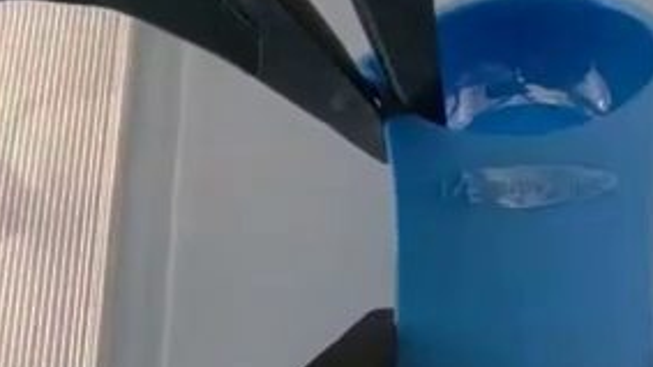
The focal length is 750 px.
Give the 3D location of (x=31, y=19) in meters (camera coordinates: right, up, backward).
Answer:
(-0.115, 0.065, -0.320)

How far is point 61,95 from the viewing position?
0.995ft

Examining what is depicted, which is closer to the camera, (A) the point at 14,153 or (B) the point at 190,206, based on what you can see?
(B) the point at 190,206

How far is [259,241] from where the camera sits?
0.843 ft

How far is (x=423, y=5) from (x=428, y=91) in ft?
0.051

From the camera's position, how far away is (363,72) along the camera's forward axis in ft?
0.406

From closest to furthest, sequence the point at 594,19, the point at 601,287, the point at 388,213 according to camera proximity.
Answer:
1. the point at 601,287
2. the point at 594,19
3. the point at 388,213

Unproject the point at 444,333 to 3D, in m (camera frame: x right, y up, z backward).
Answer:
(0.015, -0.019, -0.092)

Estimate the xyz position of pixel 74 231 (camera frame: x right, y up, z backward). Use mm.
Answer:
(-87, -18, -281)

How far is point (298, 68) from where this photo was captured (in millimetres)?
110

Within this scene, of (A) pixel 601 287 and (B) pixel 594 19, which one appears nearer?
(A) pixel 601 287

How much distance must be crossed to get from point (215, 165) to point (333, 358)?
0.190 metres

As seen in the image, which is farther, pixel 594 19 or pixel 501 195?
pixel 594 19

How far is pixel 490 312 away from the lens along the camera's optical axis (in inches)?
3.62

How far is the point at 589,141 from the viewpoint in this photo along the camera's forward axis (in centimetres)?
10.2

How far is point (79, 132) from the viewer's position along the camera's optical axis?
295 mm

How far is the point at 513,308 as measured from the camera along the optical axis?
91 mm

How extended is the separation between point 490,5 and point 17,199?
21.6 cm

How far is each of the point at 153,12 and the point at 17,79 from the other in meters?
0.239

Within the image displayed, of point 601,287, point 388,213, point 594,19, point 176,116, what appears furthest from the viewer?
point 176,116

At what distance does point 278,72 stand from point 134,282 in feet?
0.574

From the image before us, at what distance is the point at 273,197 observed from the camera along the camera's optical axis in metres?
0.261
